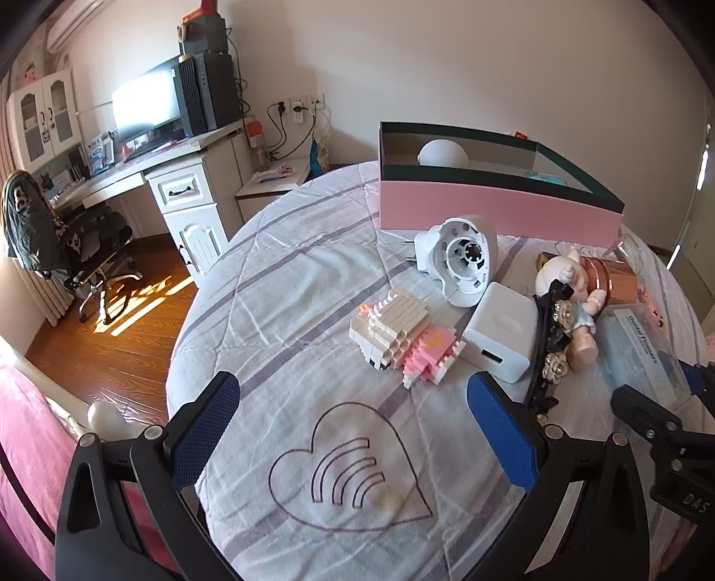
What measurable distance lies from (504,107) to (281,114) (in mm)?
1143

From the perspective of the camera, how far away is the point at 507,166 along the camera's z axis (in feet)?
1.224

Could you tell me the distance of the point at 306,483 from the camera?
0.313ft

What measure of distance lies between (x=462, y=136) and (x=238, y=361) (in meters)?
0.435

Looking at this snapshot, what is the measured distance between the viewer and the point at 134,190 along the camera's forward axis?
1.390m

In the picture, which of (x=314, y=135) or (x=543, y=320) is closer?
(x=543, y=320)

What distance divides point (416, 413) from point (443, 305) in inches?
2.92

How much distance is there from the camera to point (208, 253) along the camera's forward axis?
1084 millimetres

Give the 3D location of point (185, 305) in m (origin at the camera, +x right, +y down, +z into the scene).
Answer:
(-0.829, 0.058, 1.203)

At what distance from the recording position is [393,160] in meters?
0.365

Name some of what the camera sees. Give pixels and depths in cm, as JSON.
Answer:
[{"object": "pink open box", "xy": [492, 210], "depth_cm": 21.3}, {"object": "white cube", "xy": [501, 335], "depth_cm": 12.2}, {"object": "bed", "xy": [286, 286], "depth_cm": 18.4}]

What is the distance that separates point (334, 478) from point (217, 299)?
0.142 metres

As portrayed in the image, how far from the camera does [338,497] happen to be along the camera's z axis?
90 mm

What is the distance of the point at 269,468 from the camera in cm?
10.0

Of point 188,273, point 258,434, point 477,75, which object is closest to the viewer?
point 258,434

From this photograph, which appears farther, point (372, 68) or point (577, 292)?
point (372, 68)

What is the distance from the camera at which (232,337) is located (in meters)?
0.155

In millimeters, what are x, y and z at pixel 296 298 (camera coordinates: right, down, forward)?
(-36, 3, 175)
